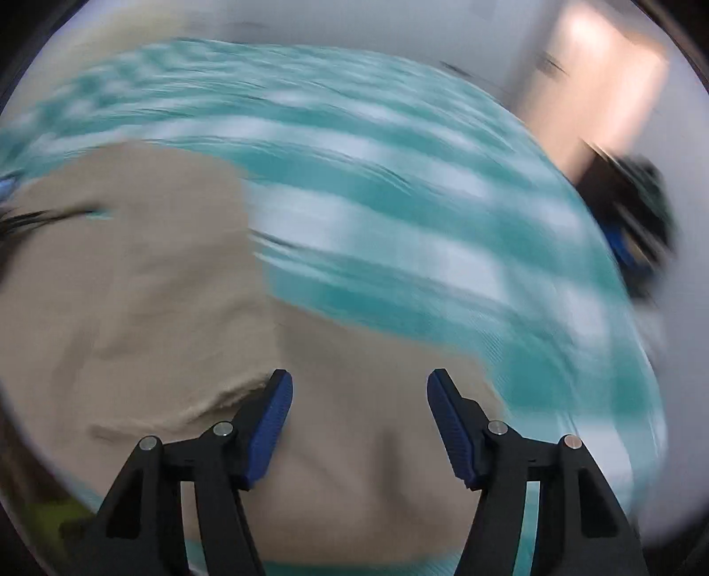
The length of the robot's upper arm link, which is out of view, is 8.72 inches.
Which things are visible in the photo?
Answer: A beige piece of fabric, a teal and white checked cloth, two black and blue gripper fingers, and a blurred dark object at the right are visible.
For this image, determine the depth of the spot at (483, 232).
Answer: 27.6 centimeters
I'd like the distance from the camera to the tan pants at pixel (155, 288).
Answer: 16.3 centimeters
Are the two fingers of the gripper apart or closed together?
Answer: The two fingers of the gripper are apart.
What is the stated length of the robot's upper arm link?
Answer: The stated length of the robot's upper arm link is 8.72 inches.
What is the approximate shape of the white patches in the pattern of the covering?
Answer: Roughly square
